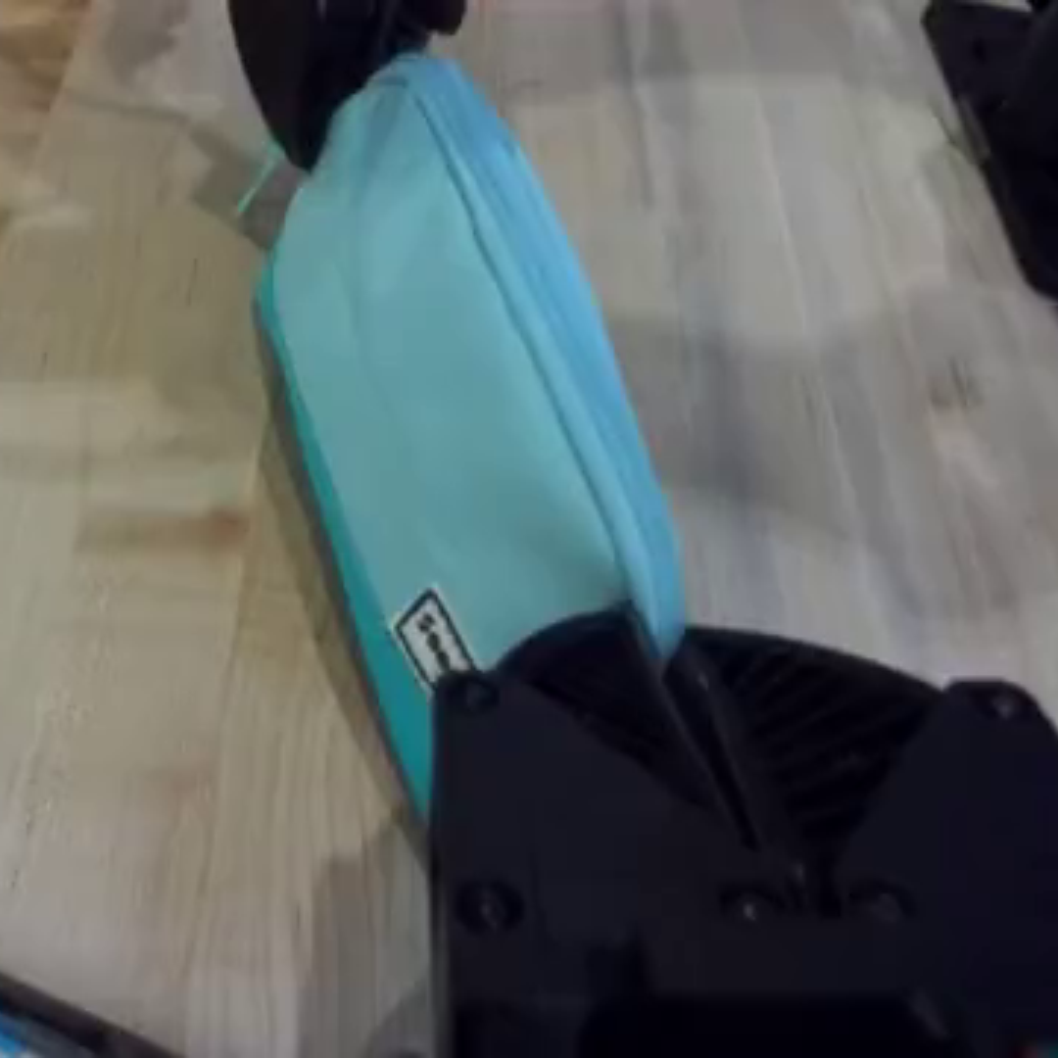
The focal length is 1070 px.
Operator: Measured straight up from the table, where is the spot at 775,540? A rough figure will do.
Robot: about 0 centimeters
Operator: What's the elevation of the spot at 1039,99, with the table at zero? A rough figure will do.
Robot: about 2 centimeters
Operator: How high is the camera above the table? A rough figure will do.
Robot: about 26 centimeters
